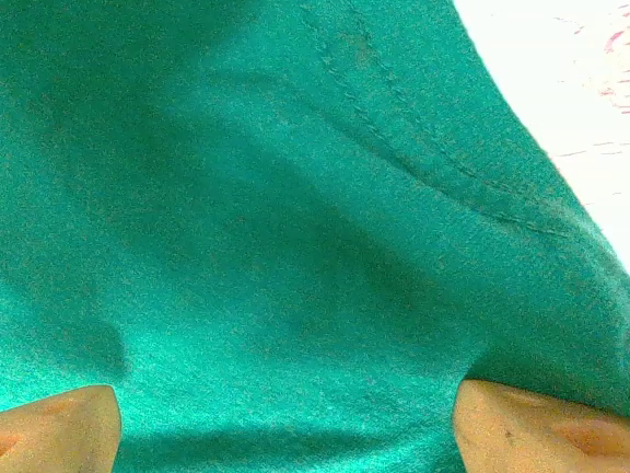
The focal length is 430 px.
Give the fingertip-relative position of the green cloth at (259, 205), gripper frame. [centimetres] No need to be exact. Leave out the unit. Count right and down and forward as positive.
=> (-1, -4, 1)
